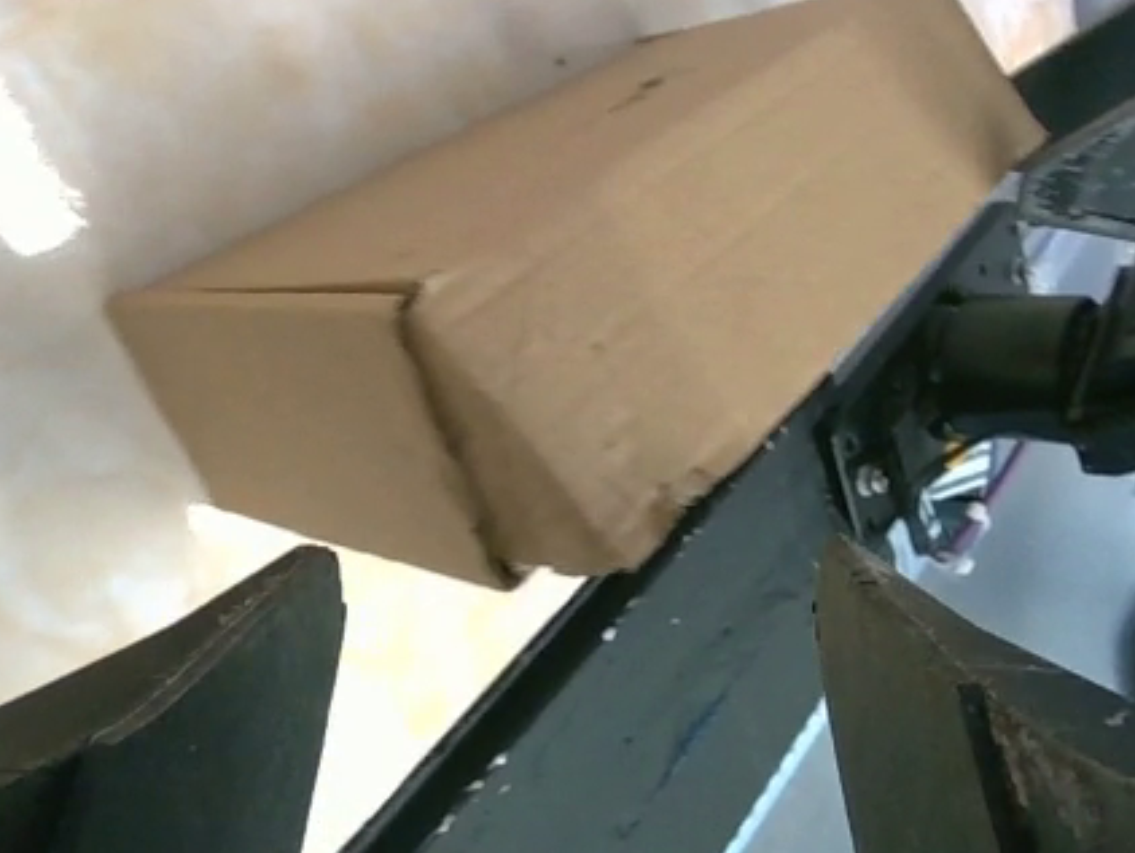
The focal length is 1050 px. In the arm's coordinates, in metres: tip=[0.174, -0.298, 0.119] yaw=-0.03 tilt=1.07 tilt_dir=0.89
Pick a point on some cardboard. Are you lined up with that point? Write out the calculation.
Cardboard: pixel (485, 367)
Spot straight below the gripper: (514, 558)
Error right in the picture ~ -0.012 m
Error up in the picture ~ 0.030 m
Picture right, in the arm's axes = (cos(yaw), sin(yaw)) = (cos(-0.03), sin(-0.03)) = (1.000, -0.030)
Picture up, in the arm's axes = (-sin(yaw), cos(yaw)) = (0.030, 1.000)
Move = error right * picture right + error up * picture up = -0.012 * (1.000, -0.030) + 0.030 * (0.030, 1.000) = (-0.011, 0.030) m
New position = tip + move = (0.174, -0.298) + (-0.011, 0.030) = (0.163, -0.268) m
Length of the move = sqrt((-0.011)**2 + 0.030**2) = 0.032 m
Lined up (within 0.02 m)? 0.032 >= 0.02, so no
